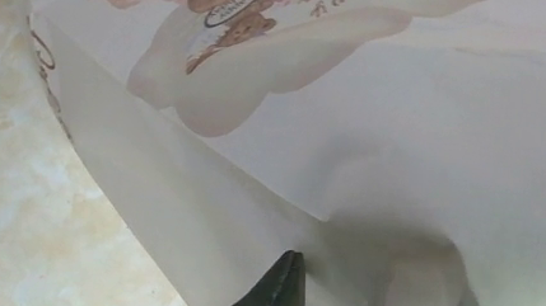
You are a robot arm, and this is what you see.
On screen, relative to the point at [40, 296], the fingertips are higher.
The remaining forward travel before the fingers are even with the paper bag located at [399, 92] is 0.021 metres.
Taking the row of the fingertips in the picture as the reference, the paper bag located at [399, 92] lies above it.
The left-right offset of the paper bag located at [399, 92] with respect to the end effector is 0.013 metres right.
